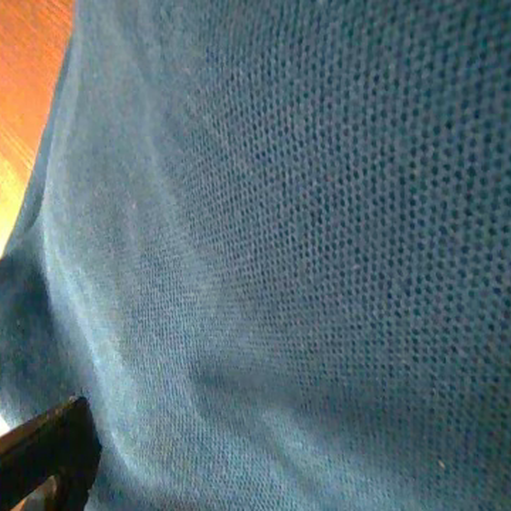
**Question:** quick one: wrist camera frame, up or down for the fingers to point at the dark fabric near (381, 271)
Format: JSON
**Answer:** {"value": "up"}

**Question:** For alignment with the dark fabric, what lateral step should the arm take, in centimetres? No need to be exact. Format: JSON Use signs: + is left.
**Answer:** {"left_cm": -1}

**Question:** Find the depth of the dark fabric. I need it in centimetres. No need to be exact. Format: JSON
**Answer:** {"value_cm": 7}

